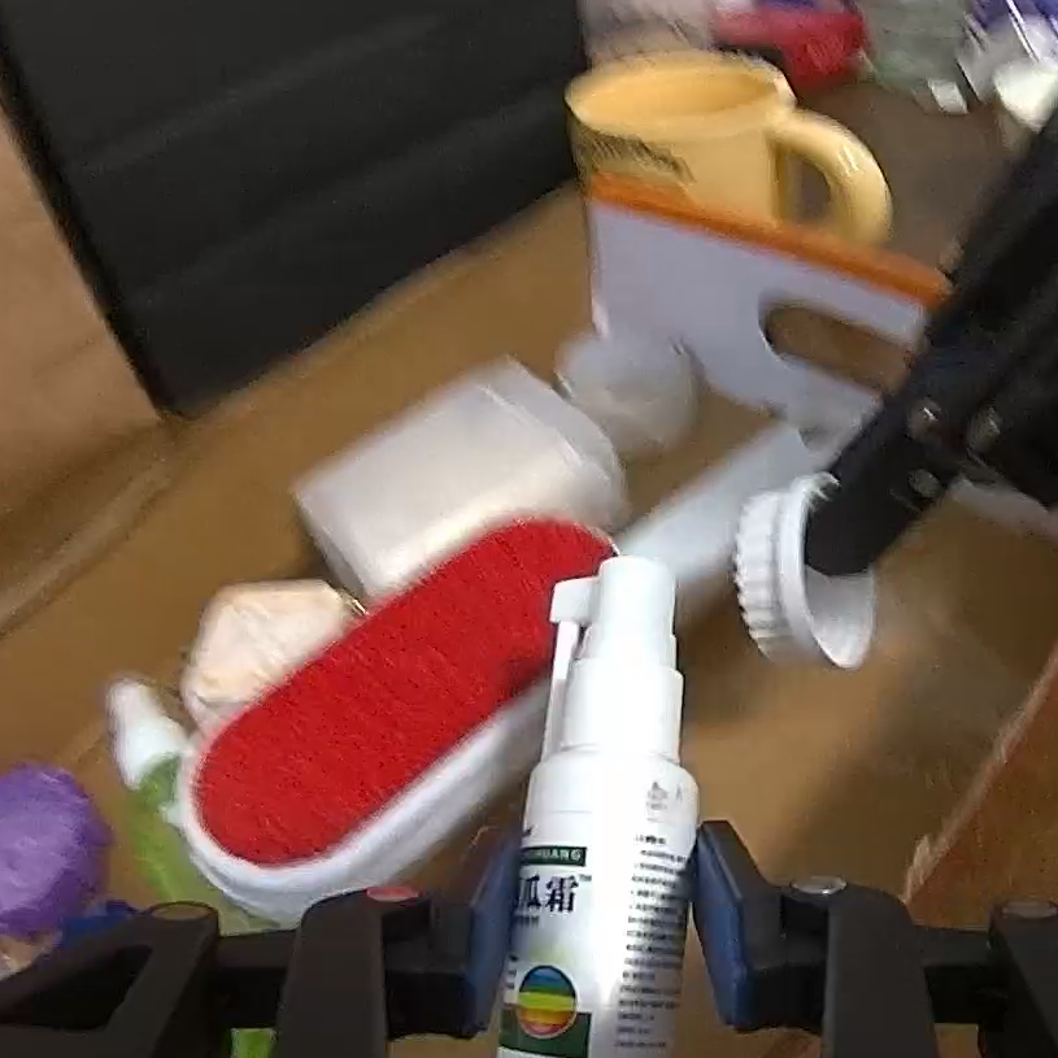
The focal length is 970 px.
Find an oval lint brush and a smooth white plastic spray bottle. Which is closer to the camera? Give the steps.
Oval lint brush: at (451, 649), depth: about 22.0 cm
Smooth white plastic spray bottle: at (595, 971), depth: about 12.5 cm
Compare the depths: 12.5 < 22.0
Closer to the camera: smooth white plastic spray bottle
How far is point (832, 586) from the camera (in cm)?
19.4
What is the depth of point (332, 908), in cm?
9.7
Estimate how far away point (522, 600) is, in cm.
23.1
